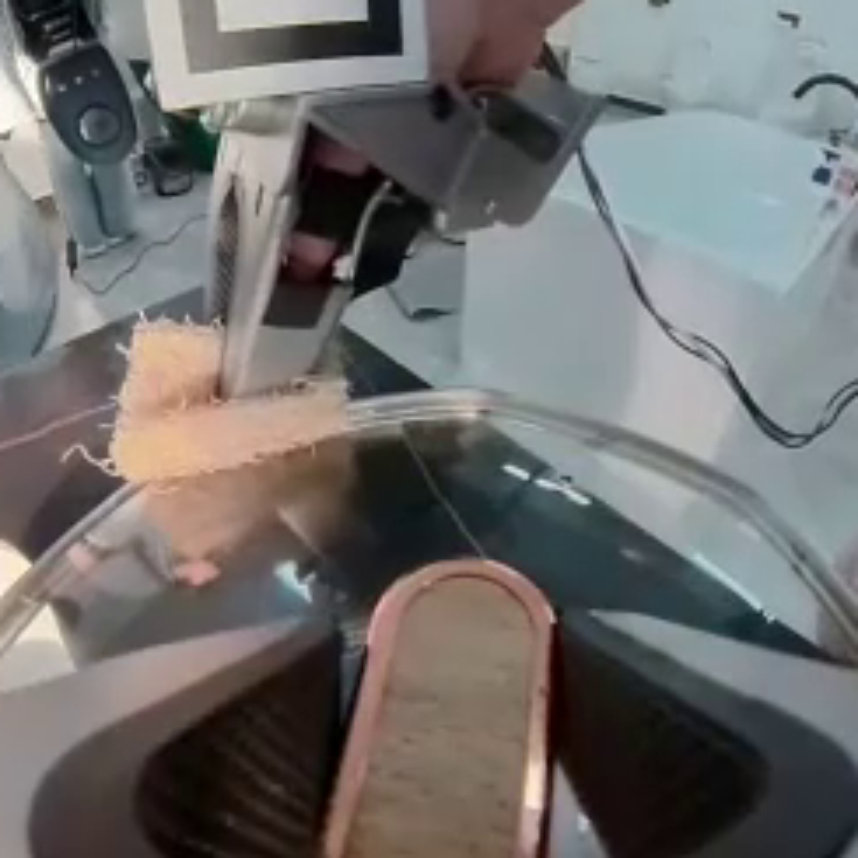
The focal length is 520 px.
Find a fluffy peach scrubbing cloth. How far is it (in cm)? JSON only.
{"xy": [176, 429], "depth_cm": 17.7}
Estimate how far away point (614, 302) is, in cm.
100.5
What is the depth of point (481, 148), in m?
0.17
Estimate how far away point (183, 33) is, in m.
0.09
